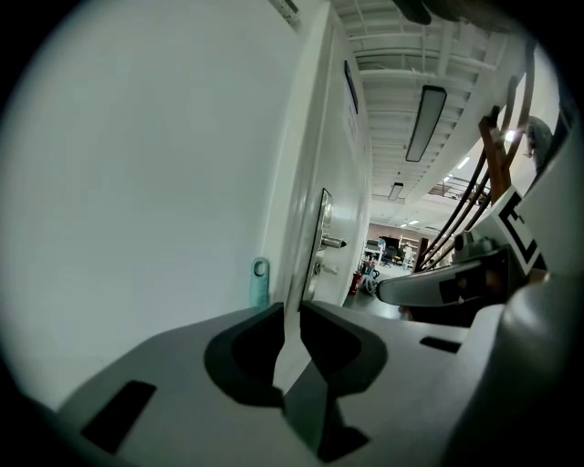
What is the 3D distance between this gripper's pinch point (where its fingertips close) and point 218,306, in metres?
0.100

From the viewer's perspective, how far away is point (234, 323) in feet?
0.223

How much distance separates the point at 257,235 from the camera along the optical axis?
0.172 metres

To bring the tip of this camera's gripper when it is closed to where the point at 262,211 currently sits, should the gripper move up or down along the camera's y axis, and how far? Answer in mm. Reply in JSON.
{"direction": "up", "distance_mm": 83}

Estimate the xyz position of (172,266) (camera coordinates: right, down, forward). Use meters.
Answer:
(-0.098, 0.027, 0.090)

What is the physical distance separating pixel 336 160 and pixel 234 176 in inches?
13.79

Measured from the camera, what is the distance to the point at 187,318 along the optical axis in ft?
0.338

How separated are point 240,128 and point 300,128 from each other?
0.292ft

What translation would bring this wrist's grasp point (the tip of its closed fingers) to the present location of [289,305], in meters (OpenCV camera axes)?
(-0.015, 0.109, 0.186)

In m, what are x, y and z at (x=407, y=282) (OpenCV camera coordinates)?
(0.102, 0.043, 0.098)

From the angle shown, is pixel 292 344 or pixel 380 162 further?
pixel 380 162

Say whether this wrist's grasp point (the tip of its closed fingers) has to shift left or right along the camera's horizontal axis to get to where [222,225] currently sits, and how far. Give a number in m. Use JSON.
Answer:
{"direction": "left", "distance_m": 0.077}

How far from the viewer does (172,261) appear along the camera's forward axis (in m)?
0.089

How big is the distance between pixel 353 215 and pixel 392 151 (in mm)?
2110

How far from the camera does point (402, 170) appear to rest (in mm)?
2269

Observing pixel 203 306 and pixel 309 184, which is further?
pixel 309 184

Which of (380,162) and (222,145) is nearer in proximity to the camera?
(222,145)

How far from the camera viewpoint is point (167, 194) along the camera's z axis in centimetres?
7.9

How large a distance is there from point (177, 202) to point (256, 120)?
0.122 metres

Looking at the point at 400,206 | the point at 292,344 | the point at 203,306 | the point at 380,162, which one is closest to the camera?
the point at 203,306

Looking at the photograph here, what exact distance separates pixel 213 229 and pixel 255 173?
78mm

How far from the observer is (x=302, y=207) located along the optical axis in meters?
0.212

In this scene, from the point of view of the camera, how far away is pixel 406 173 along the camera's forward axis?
2.342 meters

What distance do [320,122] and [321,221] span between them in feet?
0.750

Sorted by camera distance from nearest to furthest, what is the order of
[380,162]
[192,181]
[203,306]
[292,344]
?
1. [192,181]
2. [203,306]
3. [292,344]
4. [380,162]

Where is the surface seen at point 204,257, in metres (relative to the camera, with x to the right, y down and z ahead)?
(-0.083, 0.022, 0.115)

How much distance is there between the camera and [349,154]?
0.515 meters
